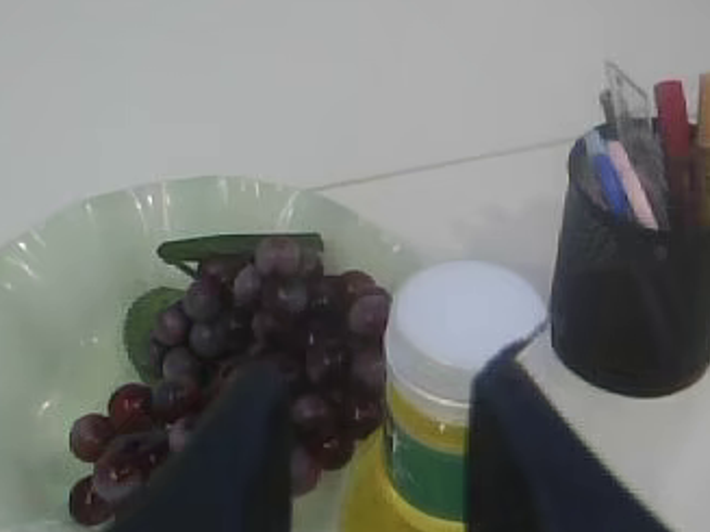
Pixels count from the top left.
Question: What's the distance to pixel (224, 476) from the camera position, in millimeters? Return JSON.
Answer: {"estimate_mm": 94}

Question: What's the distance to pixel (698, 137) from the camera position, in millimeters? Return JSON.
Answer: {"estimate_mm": 468}

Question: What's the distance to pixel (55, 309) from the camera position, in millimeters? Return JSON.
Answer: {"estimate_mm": 501}

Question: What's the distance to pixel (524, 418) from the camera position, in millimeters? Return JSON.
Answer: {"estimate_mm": 104}

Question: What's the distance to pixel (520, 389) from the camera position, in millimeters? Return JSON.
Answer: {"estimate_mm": 111}

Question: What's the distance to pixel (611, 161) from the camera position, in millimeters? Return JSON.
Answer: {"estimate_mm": 447}

